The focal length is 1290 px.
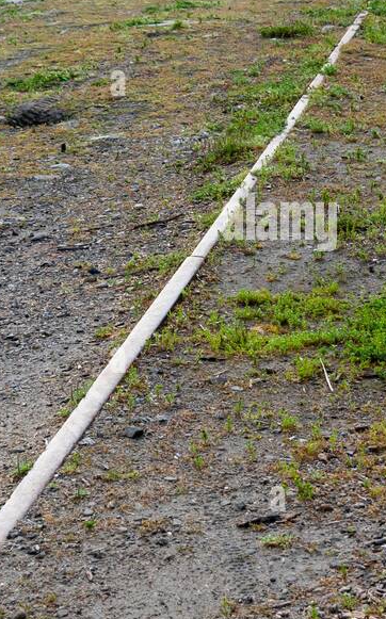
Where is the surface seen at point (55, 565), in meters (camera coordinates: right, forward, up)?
(-0.47, 4.57, -0.89)

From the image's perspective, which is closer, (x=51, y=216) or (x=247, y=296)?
(x=247, y=296)

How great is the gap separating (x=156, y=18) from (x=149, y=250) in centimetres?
810

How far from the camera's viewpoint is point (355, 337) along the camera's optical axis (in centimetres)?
619

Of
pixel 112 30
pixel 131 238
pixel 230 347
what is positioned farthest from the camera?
pixel 112 30

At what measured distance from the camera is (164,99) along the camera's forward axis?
1126 cm

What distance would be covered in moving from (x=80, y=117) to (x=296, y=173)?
277cm

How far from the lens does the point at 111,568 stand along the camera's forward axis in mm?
4556

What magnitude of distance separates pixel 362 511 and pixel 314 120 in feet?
18.3

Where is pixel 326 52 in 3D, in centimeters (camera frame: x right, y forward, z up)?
(131, 1255, 251)

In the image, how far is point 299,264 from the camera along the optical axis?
7234 mm

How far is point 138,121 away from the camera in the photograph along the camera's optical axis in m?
10.6

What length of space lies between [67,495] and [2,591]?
626 mm

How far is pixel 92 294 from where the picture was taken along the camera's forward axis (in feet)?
23.1

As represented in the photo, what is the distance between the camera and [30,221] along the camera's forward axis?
8333 mm

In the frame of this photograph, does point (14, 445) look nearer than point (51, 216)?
Yes

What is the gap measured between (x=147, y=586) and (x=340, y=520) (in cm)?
78

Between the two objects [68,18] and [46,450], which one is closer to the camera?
[46,450]

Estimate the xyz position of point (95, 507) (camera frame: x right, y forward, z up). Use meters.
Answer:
(-0.36, 4.92, -0.74)

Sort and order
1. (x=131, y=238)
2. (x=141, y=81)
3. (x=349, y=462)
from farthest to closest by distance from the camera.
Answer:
1. (x=141, y=81)
2. (x=131, y=238)
3. (x=349, y=462)

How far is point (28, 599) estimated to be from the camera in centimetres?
440

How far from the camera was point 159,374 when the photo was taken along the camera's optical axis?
597 cm

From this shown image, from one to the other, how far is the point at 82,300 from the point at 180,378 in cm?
120
